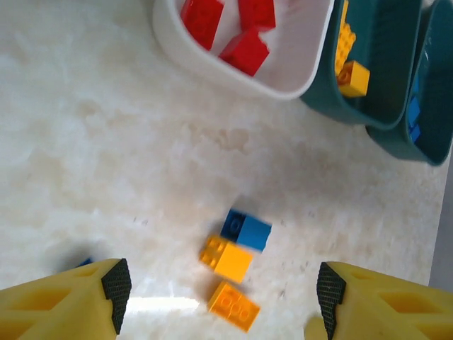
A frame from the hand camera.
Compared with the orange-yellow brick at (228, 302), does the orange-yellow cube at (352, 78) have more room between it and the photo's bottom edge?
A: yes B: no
A
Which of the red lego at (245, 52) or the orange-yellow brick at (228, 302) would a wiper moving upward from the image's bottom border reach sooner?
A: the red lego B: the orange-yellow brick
B
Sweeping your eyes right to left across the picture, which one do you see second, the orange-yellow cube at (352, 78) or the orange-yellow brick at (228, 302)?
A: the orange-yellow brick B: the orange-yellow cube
A
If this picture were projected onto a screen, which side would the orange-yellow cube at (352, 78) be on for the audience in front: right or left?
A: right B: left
A
